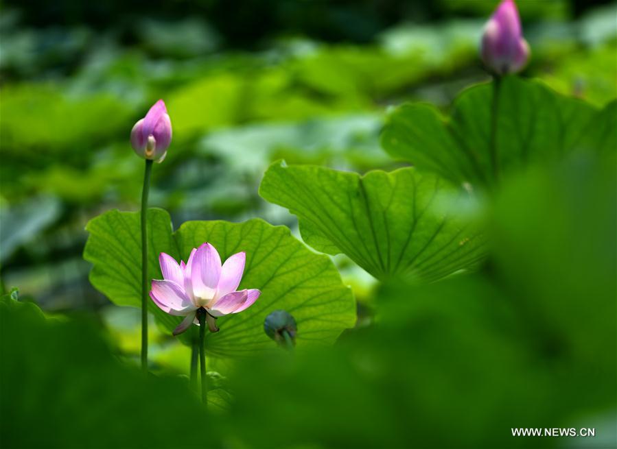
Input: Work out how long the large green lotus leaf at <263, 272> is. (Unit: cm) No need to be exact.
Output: approximately 47 centimeters
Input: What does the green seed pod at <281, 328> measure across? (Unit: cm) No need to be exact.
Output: approximately 6 centimeters
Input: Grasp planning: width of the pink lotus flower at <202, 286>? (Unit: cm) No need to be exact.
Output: approximately 17 centimeters
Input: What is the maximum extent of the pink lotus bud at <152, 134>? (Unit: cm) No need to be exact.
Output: approximately 10 centimeters
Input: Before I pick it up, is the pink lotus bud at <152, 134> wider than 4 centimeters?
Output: yep
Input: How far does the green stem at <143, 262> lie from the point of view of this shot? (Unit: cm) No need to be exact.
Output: approximately 179 centimeters
